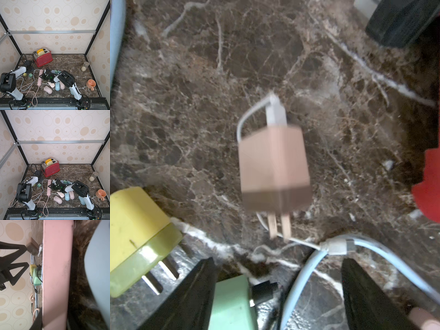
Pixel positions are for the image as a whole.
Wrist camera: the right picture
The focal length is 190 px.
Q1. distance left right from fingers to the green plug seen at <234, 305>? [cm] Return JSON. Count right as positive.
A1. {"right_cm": -2.5}

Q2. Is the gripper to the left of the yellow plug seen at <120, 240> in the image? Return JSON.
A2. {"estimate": false}

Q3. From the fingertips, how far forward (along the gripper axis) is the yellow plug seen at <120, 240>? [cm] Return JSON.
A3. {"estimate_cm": 1.2}

